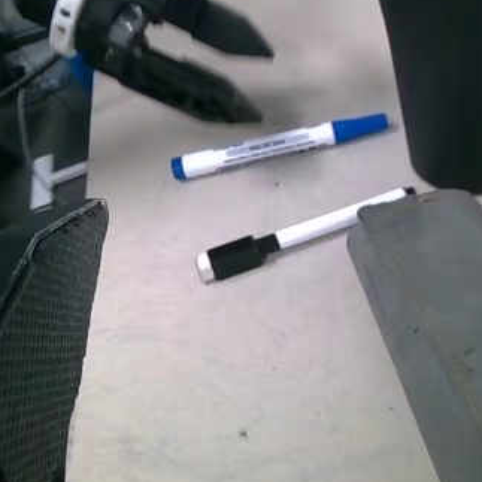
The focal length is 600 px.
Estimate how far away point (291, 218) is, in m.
0.303
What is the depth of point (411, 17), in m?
0.244
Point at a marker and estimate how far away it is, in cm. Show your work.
Location: (345, 129)
Opposite edges: (171, 170), (387, 120)
Size in pixels = sqrt((387 - 171)**2 + (170 - 120)**2) = 222 px
Physical size ~ 12.7 cm
Depth = focal length * physical size / size in pixels = 600 * 12.7 / 222 = 34.3 cm
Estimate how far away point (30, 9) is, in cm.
31.7
